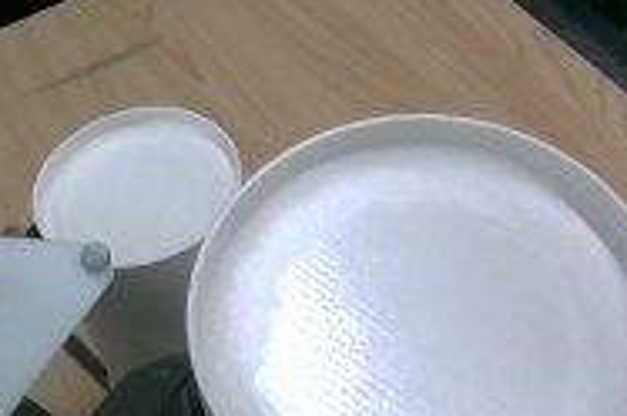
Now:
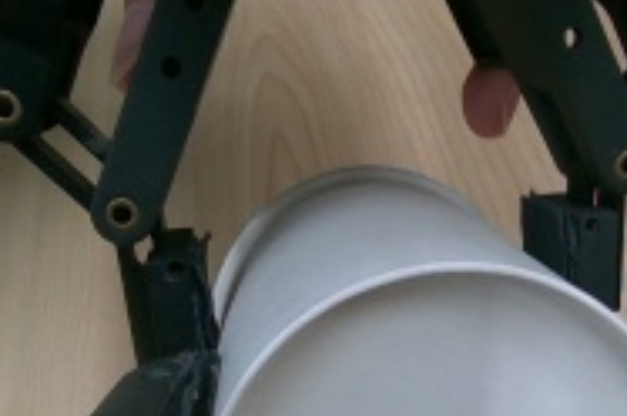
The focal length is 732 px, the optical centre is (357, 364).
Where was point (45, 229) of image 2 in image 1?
out of view
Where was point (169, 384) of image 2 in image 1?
on the gripper
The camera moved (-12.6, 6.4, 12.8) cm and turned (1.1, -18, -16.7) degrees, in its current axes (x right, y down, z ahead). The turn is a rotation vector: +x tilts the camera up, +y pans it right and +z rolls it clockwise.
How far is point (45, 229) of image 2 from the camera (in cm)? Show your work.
Same point in image 1: out of view, so can't triangulate
Estimated depth ≈ 27.9 cm
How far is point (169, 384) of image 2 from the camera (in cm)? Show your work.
Same point in image 1: it moves with the camera, so can't triangulate
Estimated depth ≈ 8.4 cm
